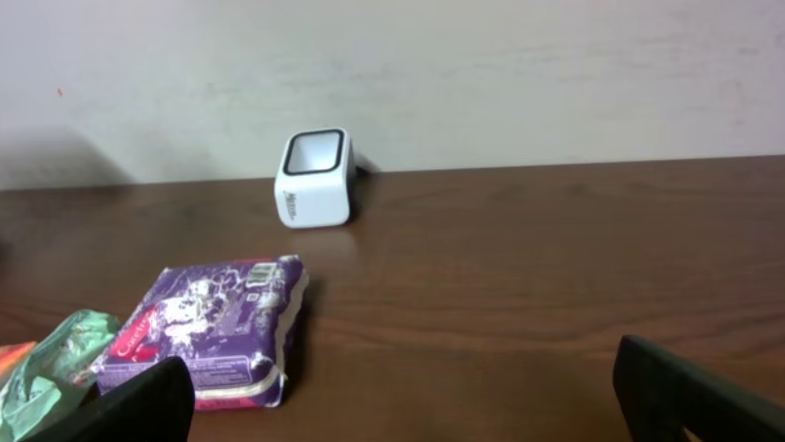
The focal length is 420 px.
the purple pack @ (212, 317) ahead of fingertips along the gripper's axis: 6.8 in
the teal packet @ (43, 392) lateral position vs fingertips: Left by 9.6 in
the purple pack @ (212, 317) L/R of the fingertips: Left
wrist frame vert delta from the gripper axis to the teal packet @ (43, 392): Down by 5.9 in
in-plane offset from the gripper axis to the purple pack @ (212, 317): Left by 5.1 in; down by 4.3 in
